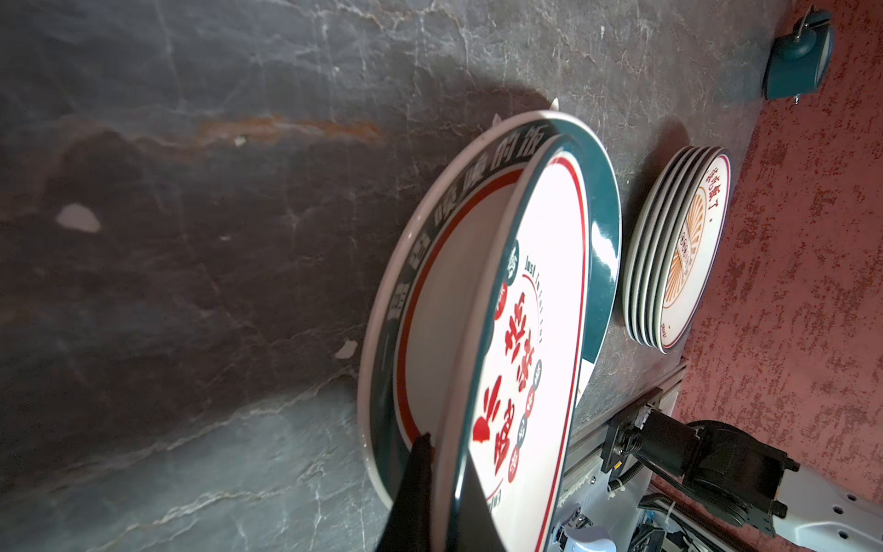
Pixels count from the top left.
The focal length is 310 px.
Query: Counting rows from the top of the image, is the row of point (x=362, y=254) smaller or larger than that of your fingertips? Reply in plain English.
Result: The row number is smaller for point (x=362, y=254).
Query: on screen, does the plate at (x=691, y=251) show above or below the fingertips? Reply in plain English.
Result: The plate at (x=691, y=251) appears above the fingertips in the image.
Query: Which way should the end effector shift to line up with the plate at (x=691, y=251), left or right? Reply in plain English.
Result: To grasp the plate at (x=691, y=251), the jaws have to slide right.
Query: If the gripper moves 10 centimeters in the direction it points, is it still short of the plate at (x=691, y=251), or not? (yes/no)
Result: yes
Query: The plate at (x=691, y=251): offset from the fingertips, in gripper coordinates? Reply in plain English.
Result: Using the gripper's own axes, the move from the fingertips to the plate at (x=691, y=251) is 27.2 centimeters right, 4.0 centimeters down and 24.0 centimeters forward.
